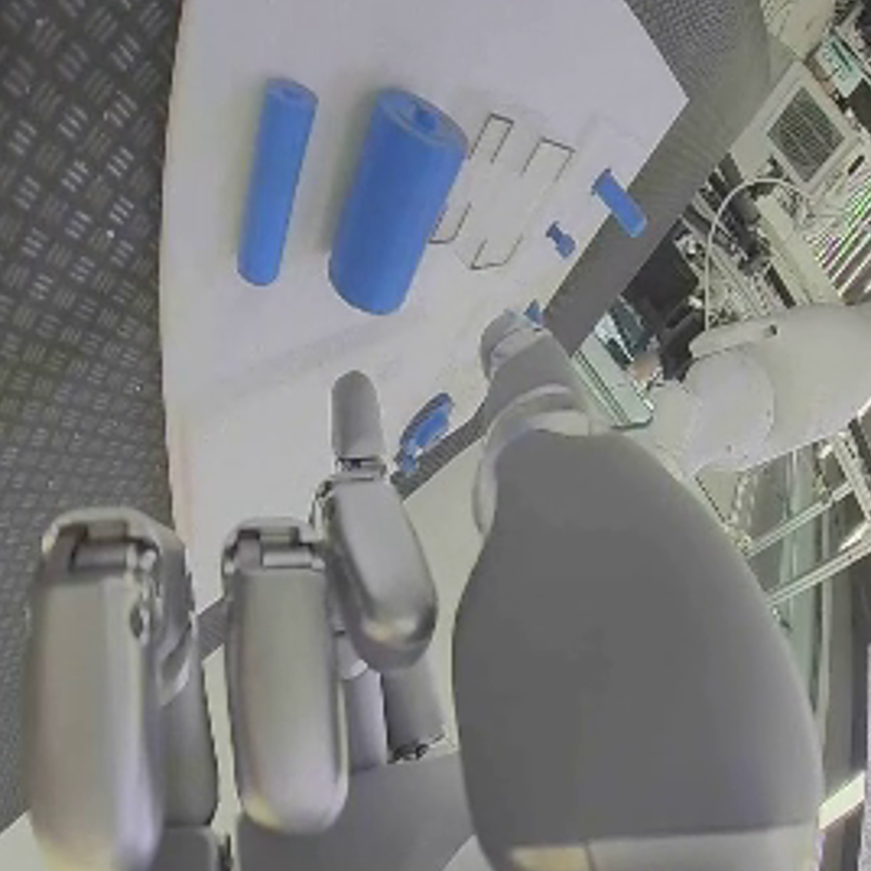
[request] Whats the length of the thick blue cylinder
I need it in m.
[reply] 0.06 metres
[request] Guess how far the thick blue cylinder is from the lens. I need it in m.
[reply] 0.13 metres
